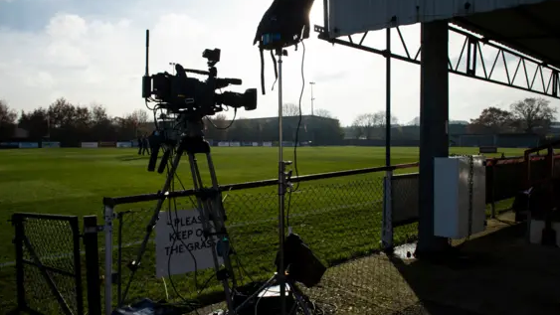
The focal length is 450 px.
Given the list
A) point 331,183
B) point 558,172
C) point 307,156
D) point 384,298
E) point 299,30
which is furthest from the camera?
point 307,156

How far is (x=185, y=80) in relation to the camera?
335 centimetres

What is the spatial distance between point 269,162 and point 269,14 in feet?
93.6

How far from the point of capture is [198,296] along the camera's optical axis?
4820 millimetres

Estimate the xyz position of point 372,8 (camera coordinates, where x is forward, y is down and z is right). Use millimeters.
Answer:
(6282, -2100, 1302)

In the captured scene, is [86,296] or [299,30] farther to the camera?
[86,296]

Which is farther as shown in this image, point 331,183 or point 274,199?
point 331,183

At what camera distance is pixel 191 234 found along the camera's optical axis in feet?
12.9

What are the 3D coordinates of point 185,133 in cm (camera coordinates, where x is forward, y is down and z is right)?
(354, -19, -74)

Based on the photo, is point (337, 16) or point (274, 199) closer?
point (337, 16)

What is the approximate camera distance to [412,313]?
13.7ft

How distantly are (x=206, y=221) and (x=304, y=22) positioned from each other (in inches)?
68.2

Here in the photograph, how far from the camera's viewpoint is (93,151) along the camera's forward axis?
196ft

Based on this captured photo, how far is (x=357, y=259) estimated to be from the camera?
607 centimetres

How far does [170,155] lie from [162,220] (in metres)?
0.54

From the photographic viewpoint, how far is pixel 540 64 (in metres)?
13.2

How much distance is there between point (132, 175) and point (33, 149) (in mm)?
55976

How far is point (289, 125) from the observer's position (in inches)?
2999

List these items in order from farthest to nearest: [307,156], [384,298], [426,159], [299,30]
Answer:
[307,156] → [426,159] → [384,298] → [299,30]

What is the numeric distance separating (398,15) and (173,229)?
4251 millimetres

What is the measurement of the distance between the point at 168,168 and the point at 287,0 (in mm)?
1682

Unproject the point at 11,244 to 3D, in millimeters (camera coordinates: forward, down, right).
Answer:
(7757, 1498, -4599)

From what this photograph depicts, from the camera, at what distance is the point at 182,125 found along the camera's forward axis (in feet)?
11.6
